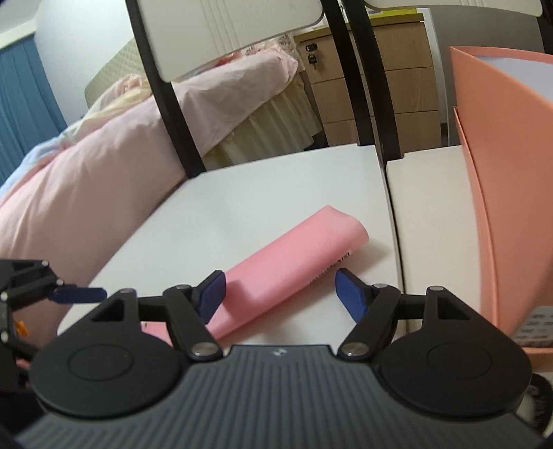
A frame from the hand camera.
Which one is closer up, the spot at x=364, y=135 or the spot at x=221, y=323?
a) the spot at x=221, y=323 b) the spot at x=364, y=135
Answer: a)
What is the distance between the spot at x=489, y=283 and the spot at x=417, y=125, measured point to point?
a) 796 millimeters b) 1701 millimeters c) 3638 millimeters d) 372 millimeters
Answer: a)
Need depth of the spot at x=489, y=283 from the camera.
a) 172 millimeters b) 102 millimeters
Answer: b)
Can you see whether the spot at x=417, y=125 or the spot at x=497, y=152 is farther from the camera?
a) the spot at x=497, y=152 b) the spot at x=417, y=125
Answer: b)
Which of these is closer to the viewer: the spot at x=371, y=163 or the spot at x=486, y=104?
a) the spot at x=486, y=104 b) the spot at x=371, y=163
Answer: a)
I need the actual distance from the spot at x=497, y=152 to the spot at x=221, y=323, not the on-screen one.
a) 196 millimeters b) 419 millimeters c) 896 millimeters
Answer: a)
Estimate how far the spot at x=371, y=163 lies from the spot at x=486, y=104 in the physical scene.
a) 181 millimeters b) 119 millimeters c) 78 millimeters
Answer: a)
